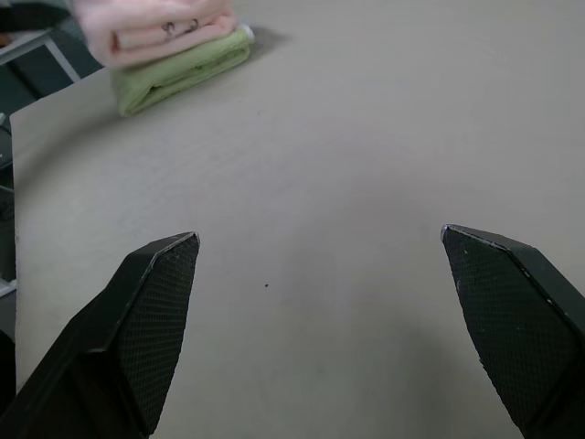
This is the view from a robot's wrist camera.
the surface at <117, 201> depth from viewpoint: 28.1cm
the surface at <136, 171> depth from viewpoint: 30.6cm
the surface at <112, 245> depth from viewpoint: 24.4cm
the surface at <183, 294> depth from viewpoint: 8.9cm
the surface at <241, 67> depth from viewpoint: 39.5cm
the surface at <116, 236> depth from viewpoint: 25.0cm
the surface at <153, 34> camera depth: 36.5cm
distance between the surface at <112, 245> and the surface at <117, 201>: 5.1cm
